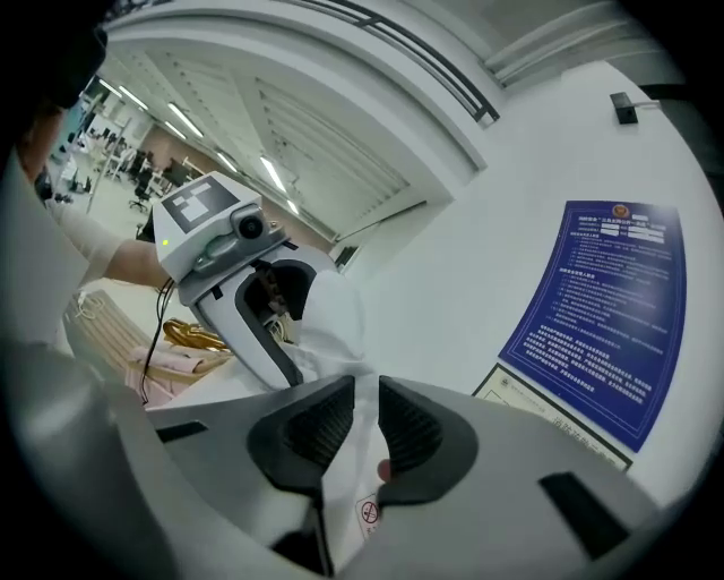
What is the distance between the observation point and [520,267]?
32.3cm

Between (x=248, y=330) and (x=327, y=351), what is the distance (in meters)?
0.050

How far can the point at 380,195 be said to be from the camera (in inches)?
72.89

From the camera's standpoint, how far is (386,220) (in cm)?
190.1

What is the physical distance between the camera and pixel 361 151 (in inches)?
51.10

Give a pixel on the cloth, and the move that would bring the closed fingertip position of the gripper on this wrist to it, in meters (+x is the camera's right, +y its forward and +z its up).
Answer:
(339, 329), offset (-0.009, -0.004, 0.030)

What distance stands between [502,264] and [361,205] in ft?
8.062

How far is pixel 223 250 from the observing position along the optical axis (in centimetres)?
10.0

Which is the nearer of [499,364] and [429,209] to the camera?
[499,364]

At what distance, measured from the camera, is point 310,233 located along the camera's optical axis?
5340 mm

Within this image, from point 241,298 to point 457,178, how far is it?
3.634ft

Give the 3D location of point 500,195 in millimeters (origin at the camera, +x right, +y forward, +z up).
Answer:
(524, 512, 378)

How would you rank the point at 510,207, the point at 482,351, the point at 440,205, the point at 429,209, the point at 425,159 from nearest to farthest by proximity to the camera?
the point at 482,351 < the point at 510,207 < the point at 425,159 < the point at 440,205 < the point at 429,209

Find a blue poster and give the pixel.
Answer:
(606, 306)

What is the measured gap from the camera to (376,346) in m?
0.647

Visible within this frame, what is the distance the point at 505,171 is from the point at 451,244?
464 millimetres

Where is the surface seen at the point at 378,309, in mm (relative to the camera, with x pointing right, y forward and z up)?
(58, 816, -86)

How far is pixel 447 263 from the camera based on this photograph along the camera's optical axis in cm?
58.3

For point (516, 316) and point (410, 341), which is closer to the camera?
point (516, 316)
